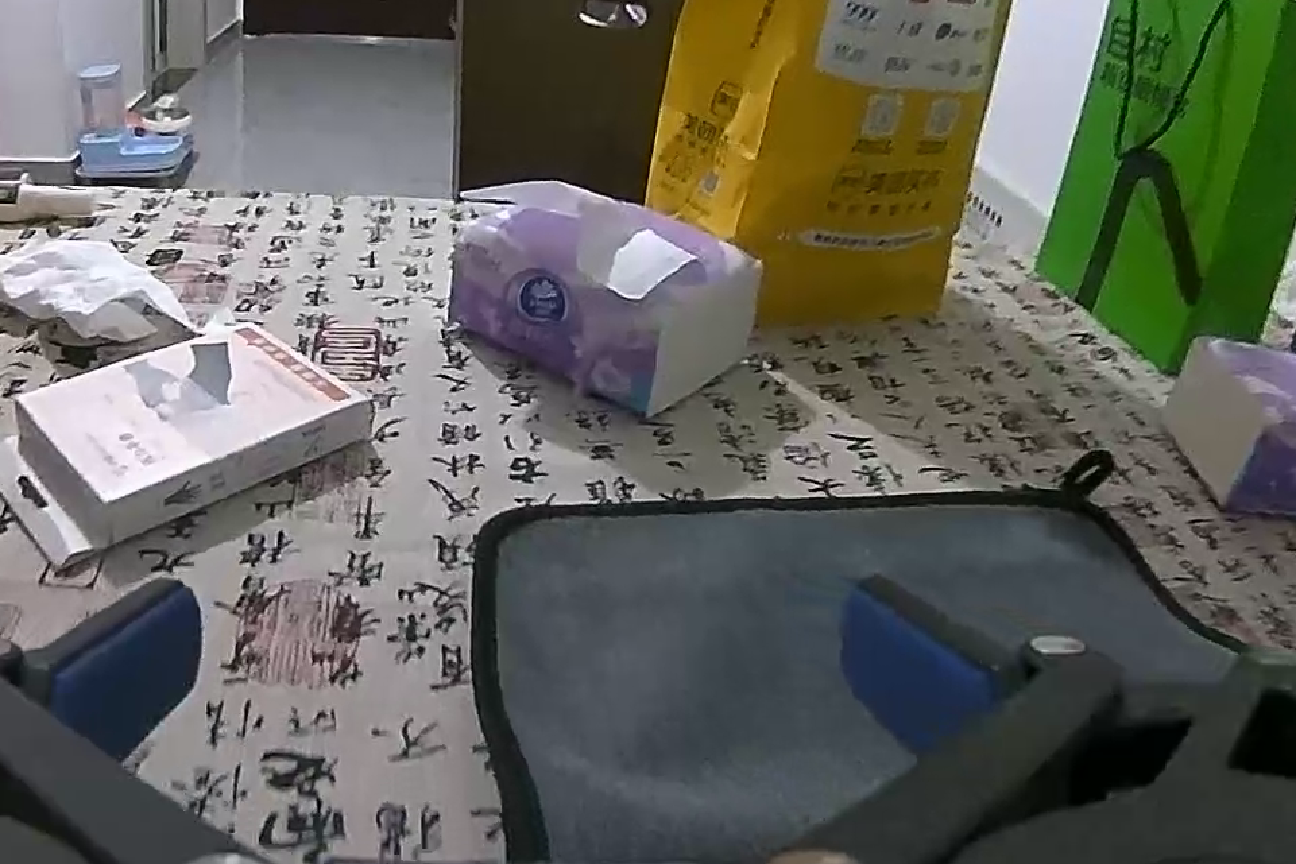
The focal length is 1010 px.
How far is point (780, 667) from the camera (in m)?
0.313
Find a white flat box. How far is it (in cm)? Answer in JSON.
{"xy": [185, 433], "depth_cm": 39.0}
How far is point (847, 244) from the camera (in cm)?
54.4
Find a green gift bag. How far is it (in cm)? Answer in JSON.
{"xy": [1190, 144], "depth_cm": 54.7}
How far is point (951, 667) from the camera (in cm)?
10.4
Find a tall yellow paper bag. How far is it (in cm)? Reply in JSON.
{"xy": [852, 74], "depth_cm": 48.3}
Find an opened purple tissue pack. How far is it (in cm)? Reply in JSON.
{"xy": [604, 305], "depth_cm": 46.1}
